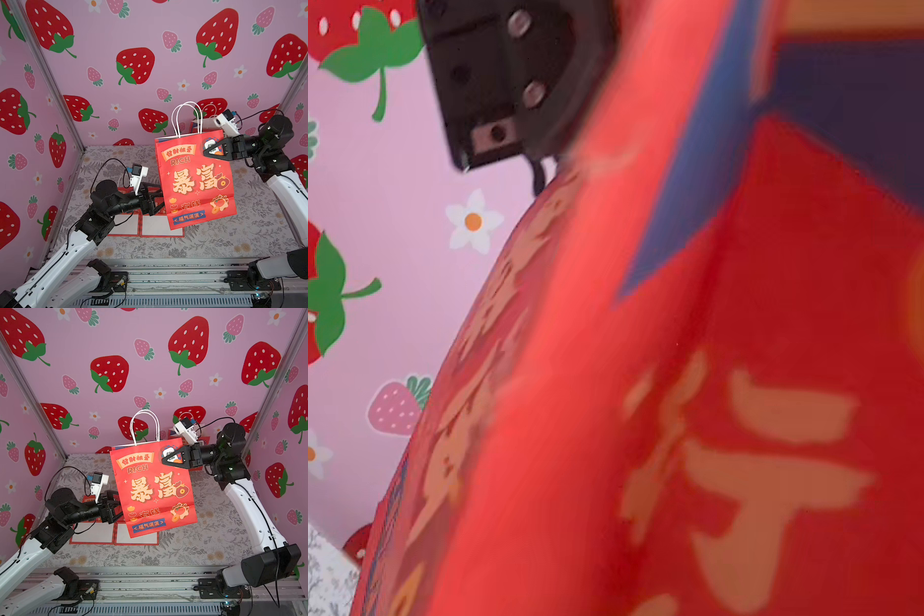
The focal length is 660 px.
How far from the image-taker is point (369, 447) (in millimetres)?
724

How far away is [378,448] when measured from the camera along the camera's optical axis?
2.376 ft

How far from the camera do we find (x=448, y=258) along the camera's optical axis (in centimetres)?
69.4

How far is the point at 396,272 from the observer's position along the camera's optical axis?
696 mm

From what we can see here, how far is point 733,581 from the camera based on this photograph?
3.86 inches

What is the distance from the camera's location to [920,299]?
0.286 ft

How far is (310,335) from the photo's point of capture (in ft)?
2.31

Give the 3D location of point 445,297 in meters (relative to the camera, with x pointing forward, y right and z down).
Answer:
(0.700, -0.185, -0.010)

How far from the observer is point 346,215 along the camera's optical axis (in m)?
0.69

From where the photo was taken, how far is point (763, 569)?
0.315 ft
